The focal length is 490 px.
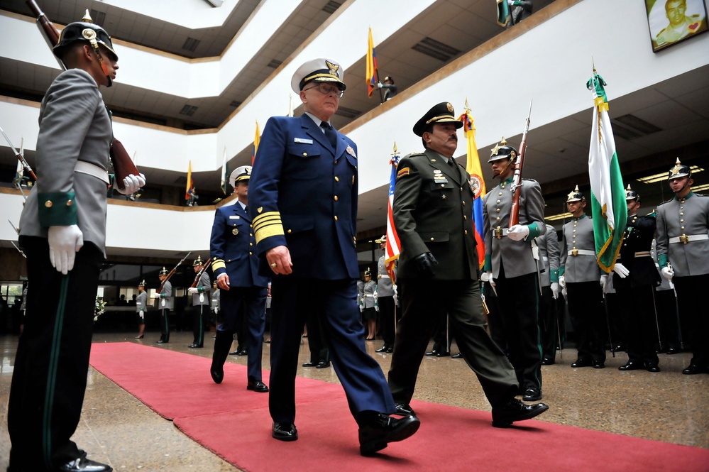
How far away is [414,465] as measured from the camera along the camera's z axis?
171 centimetres

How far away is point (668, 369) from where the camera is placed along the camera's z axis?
4.62 metres

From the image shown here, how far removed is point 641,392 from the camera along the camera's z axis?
3270 mm

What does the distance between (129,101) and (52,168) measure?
1833 cm

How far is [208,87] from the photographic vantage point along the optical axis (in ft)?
57.4

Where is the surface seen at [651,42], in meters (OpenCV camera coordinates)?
(3.22, -2.10, 5.32)

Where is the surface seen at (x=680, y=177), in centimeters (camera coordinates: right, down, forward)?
(311, -55, 467)

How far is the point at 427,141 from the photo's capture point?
9.39ft

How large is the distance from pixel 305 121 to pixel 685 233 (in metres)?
4.02

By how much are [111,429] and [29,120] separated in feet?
51.8

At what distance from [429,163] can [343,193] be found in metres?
0.70

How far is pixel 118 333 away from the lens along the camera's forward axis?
15.7 m

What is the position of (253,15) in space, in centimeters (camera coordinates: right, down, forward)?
(-319, -695, 1545)

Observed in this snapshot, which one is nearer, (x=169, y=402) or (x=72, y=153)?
(x=72, y=153)

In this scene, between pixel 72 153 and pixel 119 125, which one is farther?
pixel 119 125

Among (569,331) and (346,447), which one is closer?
(346,447)

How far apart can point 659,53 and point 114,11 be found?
16.7 meters

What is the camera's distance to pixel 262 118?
1448 centimetres

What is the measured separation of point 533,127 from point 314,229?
5.39 meters

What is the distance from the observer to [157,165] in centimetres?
1678

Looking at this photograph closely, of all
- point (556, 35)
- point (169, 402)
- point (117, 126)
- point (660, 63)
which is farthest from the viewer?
point (117, 126)

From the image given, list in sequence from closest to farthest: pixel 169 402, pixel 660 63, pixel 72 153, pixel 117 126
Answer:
pixel 72 153
pixel 169 402
pixel 660 63
pixel 117 126

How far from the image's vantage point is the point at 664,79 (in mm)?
5238
